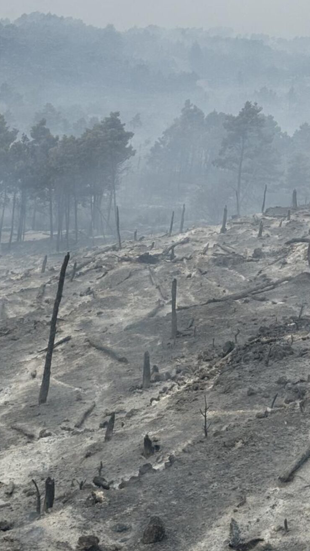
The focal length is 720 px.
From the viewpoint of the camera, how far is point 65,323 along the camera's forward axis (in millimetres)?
36168

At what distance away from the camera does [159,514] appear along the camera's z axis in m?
16.6

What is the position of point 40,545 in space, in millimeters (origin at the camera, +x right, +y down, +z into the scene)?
(-2482, 5802, 15896)

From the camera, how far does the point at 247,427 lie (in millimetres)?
19827

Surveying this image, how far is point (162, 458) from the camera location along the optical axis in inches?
770

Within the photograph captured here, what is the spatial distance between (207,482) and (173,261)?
2841cm

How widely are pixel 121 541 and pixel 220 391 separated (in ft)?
26.7

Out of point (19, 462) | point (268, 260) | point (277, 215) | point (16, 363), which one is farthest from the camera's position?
point (277, 215)

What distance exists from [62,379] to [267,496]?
13458mm

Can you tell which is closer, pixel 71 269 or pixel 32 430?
pixel 32 430

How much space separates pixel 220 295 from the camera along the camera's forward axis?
1457 inches

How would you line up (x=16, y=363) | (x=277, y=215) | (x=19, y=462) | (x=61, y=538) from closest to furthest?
(x=61, y=538), (x=19, y=462), (x=16, y=363), (x=277, y=215)

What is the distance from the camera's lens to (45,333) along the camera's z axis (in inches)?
1344

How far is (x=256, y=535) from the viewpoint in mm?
14967

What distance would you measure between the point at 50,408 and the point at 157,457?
6875 millimetres

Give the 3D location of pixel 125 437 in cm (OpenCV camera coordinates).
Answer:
(-87, 478, 2166)

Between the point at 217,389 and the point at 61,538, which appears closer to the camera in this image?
the point at 61,538

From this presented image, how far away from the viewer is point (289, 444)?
18480 millimetres

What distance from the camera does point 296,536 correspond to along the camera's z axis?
47.8 feet

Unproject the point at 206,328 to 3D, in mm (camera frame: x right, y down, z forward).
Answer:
(2201, 2251, 31214)

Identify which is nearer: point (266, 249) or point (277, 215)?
point (266, 249)

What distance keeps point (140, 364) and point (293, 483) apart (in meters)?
12.6

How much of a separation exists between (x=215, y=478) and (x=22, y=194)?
202ft
